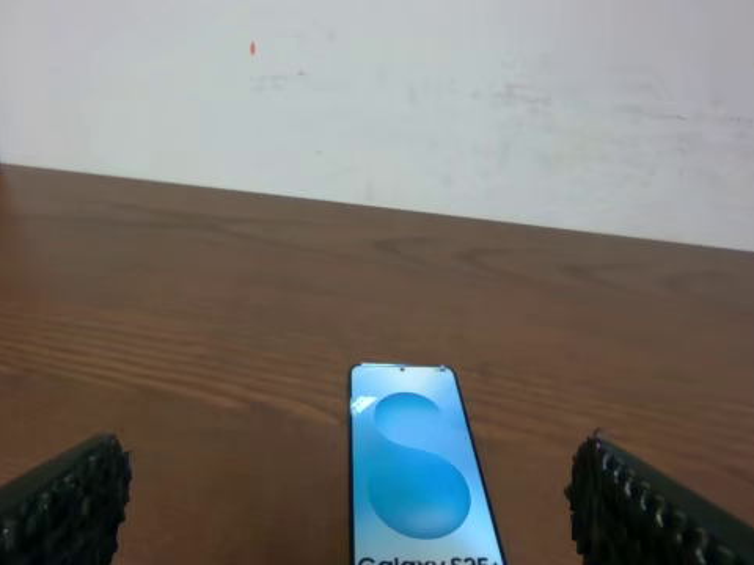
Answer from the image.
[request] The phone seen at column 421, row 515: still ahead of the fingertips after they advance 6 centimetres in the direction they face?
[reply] Yes
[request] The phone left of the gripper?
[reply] No
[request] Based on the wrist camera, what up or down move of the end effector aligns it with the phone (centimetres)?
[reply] down by 15.4
